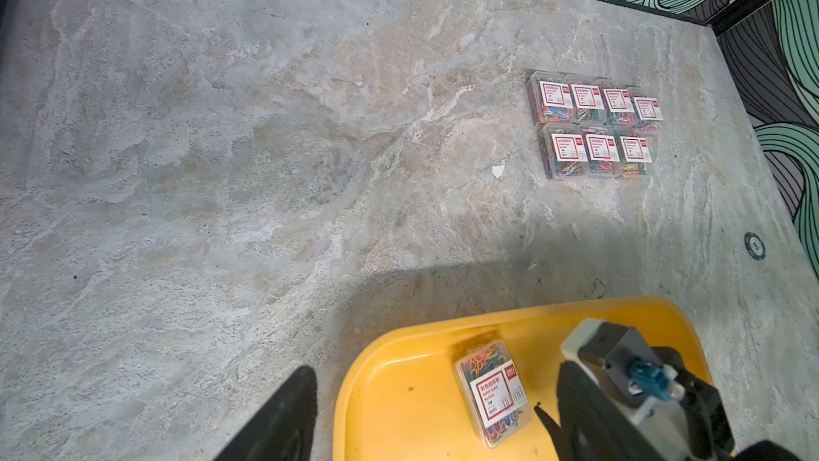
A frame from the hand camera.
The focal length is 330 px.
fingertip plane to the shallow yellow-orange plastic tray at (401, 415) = 111 mm
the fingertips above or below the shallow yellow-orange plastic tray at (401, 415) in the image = above
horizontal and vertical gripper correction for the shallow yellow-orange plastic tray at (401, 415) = 31 mm to the left, 209 mm down
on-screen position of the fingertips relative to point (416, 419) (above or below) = above
